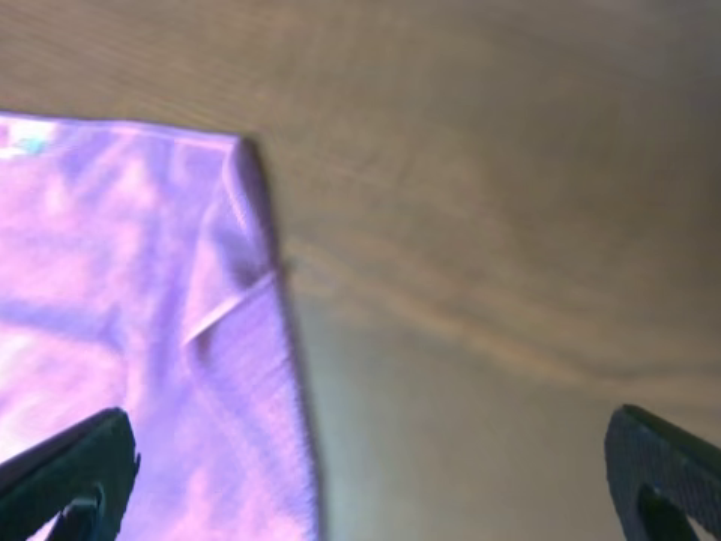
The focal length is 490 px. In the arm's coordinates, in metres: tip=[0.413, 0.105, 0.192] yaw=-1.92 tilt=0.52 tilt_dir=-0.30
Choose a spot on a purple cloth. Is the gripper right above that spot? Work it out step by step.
Purple cloth: at (98, 299)
Spot straight below the gripper: (373, 356)
Offset right in the picture ≈ -0.173 m
Offset up in the picture ≈ 0.033 m
Picture right, in the arm's axes = (cos(yaw), sin(yaw)) = (cos(-1.92), sin(-1.92)) = (-0.342, -0.940)
Picture up, in the arm's axes = (-sin(yaw), cos(yaw)) = (0.940, -0.342)
Move = offset right × picture right + offset up × picture up = -0.173 × (-0.342, -0.940) + 0.033 × (0.940, -0.342) = (0.090, 0.151) m
Goal = tip + move = (0.413, 0.105) + (0.090, 0.151) = (0.503, 0.256) m
Length of the move = √(0.090² + 0.151²) = 0.176 m
Lined up (within 0.02 m)? 0.176 ≥ 0.02, so no
